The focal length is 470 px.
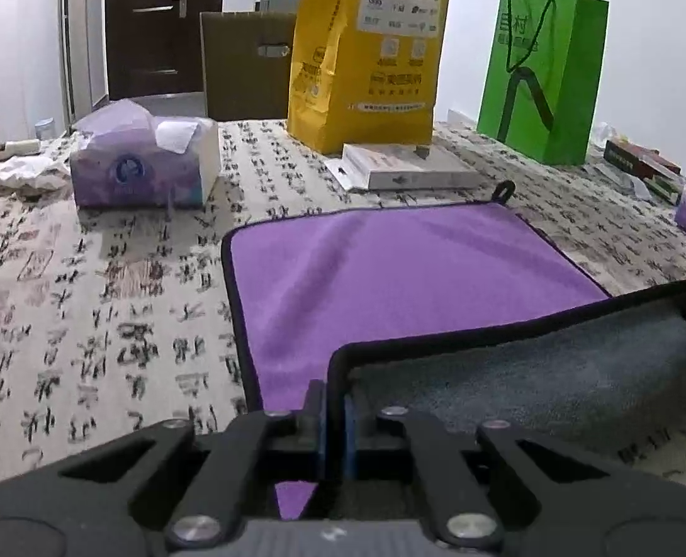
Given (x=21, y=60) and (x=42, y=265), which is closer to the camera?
(x=42, y=265)

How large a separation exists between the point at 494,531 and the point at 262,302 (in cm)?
25.0

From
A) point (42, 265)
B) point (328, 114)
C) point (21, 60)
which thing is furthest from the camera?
point (21, 60)

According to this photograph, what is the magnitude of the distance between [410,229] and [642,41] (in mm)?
859

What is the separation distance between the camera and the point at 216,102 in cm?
115.7

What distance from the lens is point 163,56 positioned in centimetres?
390.6

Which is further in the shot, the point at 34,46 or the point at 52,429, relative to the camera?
the point at 34,46

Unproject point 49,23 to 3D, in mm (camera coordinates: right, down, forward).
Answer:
(-1940, -1690, 2331)

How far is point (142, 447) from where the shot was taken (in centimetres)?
8.0

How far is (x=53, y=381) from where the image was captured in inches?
8.82

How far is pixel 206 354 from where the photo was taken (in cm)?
25.9

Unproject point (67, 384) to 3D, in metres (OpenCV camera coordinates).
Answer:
(-0.152, 0.059, 0.224)

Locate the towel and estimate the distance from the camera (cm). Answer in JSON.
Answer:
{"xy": [402, 278], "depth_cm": 33.1}

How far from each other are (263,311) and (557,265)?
0.243 meters

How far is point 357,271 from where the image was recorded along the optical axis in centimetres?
33.5

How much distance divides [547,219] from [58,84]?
3418mm

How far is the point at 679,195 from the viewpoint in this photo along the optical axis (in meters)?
0.557

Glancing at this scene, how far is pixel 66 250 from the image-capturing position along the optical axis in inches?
13.41
